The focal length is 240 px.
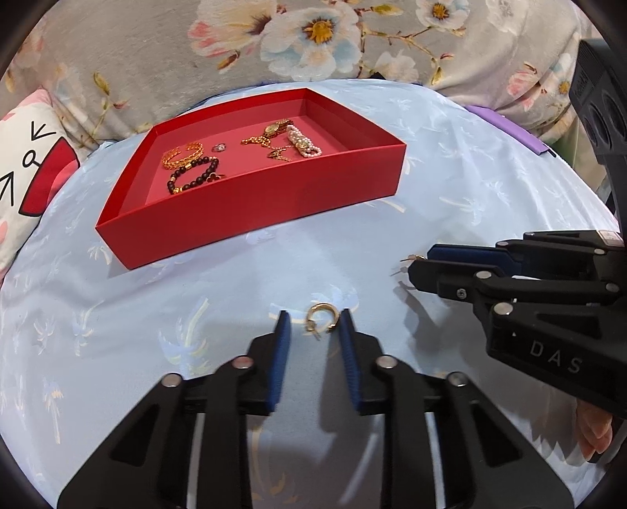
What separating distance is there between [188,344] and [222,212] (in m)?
0.088

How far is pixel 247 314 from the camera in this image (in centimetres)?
13.1

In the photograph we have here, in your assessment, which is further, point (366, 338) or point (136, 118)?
point (136, 118)

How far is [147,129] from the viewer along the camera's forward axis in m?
0.401

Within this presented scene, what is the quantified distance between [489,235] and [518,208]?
3.56 inches

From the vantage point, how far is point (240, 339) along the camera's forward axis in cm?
12.0

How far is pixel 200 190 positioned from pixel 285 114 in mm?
262

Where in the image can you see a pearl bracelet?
(304, 143)

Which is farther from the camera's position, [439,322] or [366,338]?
[439,322]

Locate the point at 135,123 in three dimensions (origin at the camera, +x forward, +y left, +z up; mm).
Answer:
(374, 405, 298)

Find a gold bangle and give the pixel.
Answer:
(182,156)

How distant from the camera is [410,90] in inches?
15.21

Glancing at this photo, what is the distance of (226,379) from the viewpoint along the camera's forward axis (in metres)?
0.068

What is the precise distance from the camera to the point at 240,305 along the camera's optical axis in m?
0.135

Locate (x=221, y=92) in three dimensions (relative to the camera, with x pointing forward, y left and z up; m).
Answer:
(0.412, 0.202, 0.356)

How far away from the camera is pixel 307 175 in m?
0.155

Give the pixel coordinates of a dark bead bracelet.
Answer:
[192,180]

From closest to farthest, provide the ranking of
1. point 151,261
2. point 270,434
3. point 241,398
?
point 241,398 < point 270,434 < point 151,261

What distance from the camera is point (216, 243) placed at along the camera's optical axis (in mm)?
168

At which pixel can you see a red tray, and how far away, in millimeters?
(251, 212), 162 millimeters

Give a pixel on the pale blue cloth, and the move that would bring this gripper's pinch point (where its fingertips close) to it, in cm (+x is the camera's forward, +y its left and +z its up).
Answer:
[117, 333], offset (-1.4, 13.3, -1.9)

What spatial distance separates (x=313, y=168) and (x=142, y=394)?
0.583ft

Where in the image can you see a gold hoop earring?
(321, 307)
